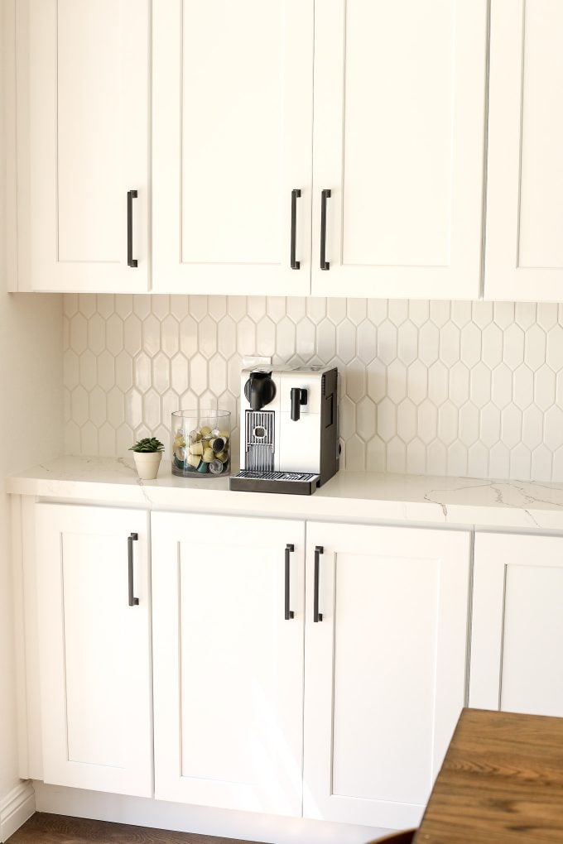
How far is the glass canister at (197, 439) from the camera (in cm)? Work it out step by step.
Endpoints: (202, 409), (201, 477)
True size ≈ 18.4 cm
Size in pixels = √((202 − 201)² + (477 − 409)²) = 68 px
Focal length ≈ 980 px
Depth = focal length × true size ÷ size in pixels = 980 × 18.4 ÷ 68 = 265.2 cm
